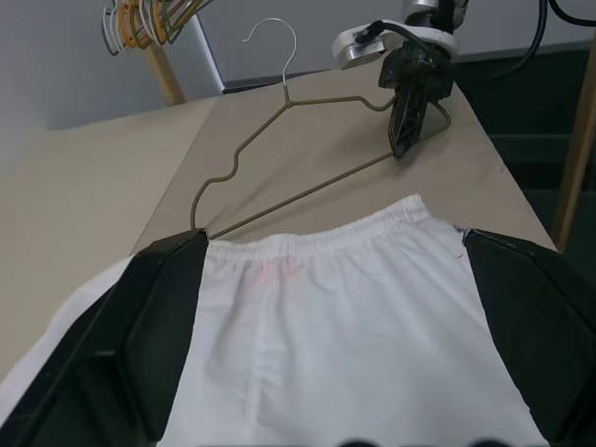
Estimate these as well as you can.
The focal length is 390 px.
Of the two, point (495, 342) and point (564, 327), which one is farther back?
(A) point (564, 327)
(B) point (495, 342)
B
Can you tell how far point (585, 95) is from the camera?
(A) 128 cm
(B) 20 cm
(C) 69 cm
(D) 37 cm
C
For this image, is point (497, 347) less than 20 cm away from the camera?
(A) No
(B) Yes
B
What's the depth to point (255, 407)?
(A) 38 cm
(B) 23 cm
B
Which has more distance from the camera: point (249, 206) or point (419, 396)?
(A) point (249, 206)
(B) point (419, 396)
A
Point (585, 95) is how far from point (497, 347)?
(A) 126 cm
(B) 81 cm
B
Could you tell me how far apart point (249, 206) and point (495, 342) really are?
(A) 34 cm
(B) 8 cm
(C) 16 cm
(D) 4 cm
A
